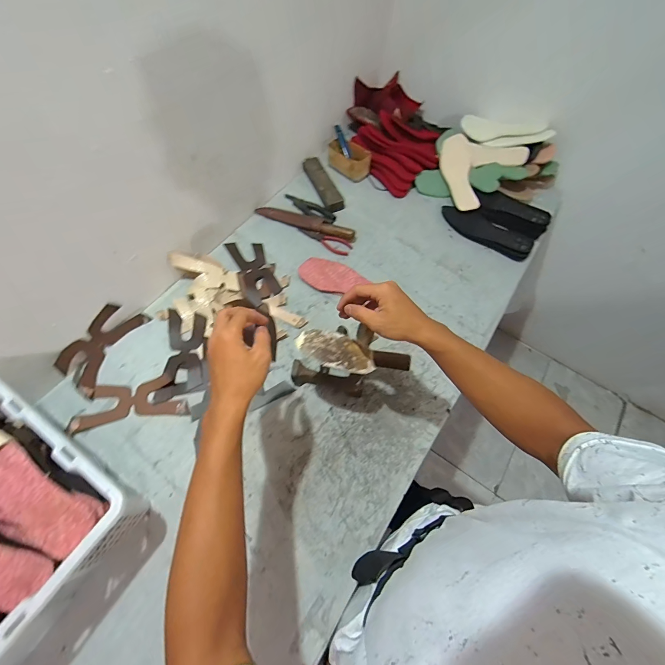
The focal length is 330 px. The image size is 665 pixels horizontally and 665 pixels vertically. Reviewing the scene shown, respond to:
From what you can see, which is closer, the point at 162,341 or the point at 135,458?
the point at 135,458

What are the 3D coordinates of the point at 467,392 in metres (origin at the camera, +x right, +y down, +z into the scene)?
(0.180, 0.080, 0.433)

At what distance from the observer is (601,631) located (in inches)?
6.90

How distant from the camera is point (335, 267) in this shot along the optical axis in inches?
31.97

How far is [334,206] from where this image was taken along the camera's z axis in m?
0.896

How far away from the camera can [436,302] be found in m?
0.785

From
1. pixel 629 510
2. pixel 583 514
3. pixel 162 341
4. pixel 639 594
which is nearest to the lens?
pixel 639 594

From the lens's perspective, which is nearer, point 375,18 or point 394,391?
point 394,391

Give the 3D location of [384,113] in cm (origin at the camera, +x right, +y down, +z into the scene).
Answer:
(15.1, -64.0, 94.9)

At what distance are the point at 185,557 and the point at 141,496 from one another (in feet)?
1.145

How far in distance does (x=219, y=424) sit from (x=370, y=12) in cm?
121.0

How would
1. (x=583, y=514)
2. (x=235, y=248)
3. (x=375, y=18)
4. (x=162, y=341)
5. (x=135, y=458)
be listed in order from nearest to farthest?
(x=583, y=514)
(x=135, y=458)
(x=162, y=341)
(x=235, y=248)
(x=375, y=18)

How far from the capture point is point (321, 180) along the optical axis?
0.918 m

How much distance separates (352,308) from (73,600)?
2.074 ft

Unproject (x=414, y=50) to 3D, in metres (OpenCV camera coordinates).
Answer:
(0.235, -0.813, 0.937)

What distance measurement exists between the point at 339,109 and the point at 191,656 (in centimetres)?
114.1

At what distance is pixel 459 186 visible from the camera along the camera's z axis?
0.917 meters

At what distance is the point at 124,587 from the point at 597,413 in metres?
1.708

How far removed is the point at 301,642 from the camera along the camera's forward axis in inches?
19.53

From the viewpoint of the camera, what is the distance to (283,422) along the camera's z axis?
25.94 inches

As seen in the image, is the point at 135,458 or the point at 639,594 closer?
the point at 639,594

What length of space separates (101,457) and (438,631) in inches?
24.41

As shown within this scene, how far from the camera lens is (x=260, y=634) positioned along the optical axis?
19.53 inches
